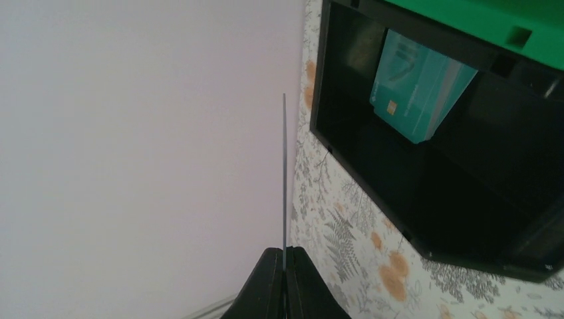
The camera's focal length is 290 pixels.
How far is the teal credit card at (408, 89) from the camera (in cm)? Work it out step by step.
Actual span ≈ 6.2 cm
Endpoints: (376, 74), (450, 108)
Span in pixels = √((450 − 376)² + (108 − 74)²) = 81 px
Depth = focal length × actual span / span in pixels = 290 × 6.2 / 81 = 22.2 cm
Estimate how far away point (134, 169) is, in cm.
39.3
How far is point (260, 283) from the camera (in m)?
0.07
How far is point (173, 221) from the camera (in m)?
0.50
